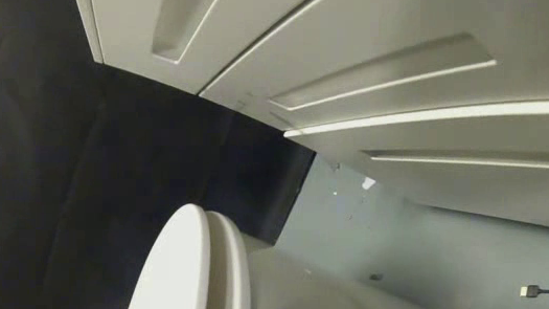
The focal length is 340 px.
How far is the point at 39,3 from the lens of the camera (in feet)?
2.104

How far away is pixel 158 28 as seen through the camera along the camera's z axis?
232mm

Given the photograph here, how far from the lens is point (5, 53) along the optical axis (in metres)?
0.616

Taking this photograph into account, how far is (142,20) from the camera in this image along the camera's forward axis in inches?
8.73

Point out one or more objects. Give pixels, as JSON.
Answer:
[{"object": "grey floor", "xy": [454, 257]}, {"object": "white toilet lid", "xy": [174, 288]}, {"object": "white panelled wall", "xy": [370, 37]}]
